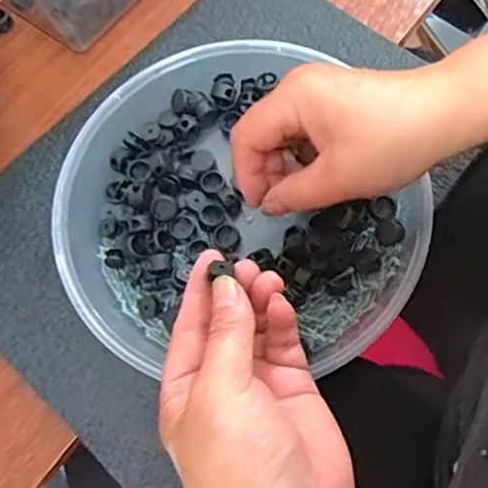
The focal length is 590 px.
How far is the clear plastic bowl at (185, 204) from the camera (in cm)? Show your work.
Opposite edges: (52, 208), (434, 208)
Physical span ≈ 25.3 cm
Span in the image = 434 − 52 = 382 px
Depth = focal length × physical span / span in the image = 590 × 25.3 / 382 = 39.1 cm
